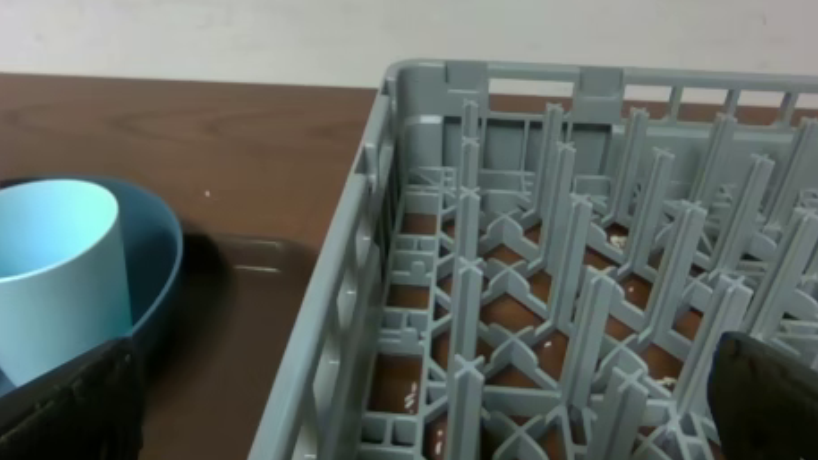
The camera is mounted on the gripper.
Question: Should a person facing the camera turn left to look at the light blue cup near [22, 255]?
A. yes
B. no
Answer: B

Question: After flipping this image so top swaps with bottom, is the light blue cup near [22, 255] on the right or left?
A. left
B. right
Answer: A

